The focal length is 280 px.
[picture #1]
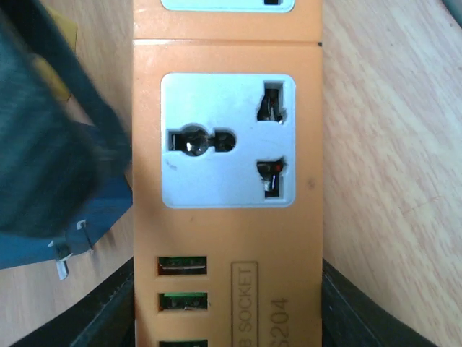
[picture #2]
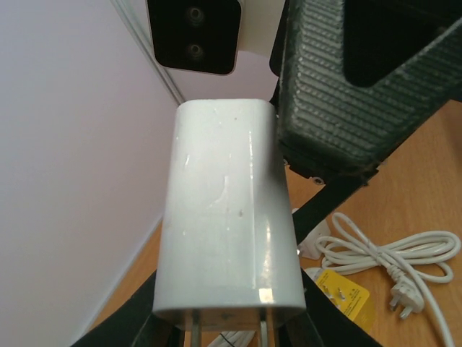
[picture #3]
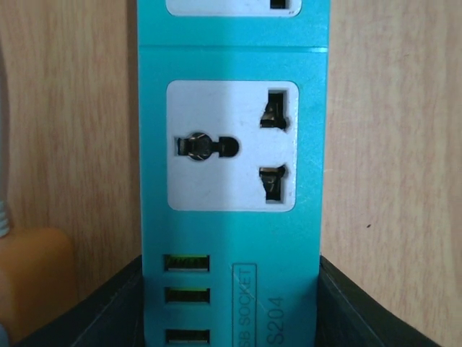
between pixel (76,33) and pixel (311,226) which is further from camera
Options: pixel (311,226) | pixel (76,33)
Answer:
pixel (76,33)
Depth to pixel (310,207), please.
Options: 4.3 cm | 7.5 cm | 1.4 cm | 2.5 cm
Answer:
7.5 cm
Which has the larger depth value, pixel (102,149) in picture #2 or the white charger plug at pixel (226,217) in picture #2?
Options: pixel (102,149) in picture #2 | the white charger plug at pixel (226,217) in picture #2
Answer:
pixel (102,149) in picture #2
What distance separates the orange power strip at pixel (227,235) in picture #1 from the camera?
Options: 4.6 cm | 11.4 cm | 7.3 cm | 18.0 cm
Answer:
7.3 cm
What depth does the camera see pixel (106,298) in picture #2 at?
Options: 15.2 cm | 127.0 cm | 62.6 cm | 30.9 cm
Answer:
62.6 cm
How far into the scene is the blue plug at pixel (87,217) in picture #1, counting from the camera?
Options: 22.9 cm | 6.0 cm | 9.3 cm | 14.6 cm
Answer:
14.6 cm
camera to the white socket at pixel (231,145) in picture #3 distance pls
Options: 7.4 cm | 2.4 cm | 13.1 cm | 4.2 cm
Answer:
7.4 cm
